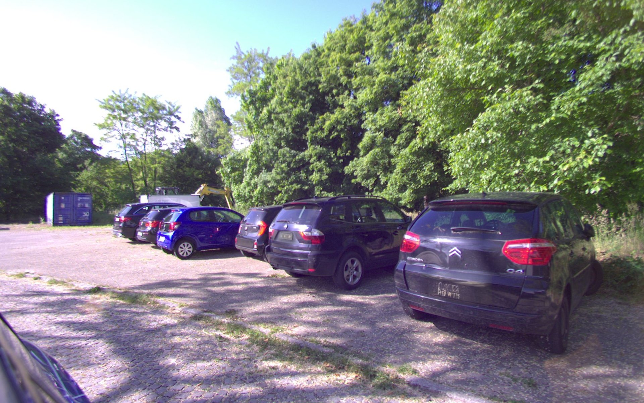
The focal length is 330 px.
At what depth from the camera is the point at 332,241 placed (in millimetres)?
5654

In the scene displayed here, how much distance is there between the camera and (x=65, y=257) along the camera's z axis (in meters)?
10.6

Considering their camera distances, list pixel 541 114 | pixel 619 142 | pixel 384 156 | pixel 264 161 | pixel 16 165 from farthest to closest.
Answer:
pixel 16 165 → pixel 264 161 → pixel 384 156 → pixel 619 142 → pixel 541 114

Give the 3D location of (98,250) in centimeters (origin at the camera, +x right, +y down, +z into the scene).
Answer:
(-797, 177, 1222)

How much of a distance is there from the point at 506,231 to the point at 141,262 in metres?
9.44

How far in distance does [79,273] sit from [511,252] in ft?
29.7

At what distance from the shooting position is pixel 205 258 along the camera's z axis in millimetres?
9995

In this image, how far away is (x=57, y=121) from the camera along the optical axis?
133ft

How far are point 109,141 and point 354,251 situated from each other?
43.7m

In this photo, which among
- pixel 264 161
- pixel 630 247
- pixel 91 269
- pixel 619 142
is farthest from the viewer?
pixel 264 161

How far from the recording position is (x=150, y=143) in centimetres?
4657

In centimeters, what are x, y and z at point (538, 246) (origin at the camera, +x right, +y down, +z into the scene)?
(211, 43, 318)

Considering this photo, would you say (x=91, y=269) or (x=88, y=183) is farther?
(x=88, y=183)

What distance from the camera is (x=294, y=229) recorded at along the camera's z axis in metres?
5.87

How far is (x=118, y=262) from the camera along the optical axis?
31.0ft

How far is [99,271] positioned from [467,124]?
12506 millimetres

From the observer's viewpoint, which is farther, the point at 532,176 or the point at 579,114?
the point at 532,176

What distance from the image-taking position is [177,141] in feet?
146

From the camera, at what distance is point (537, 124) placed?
898cm

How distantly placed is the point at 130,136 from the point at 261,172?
995 inches

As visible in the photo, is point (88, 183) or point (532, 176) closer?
point (532, 176)

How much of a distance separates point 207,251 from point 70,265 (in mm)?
3549

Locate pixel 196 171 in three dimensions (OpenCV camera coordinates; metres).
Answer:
(-16.01, -3.78, 44.35)
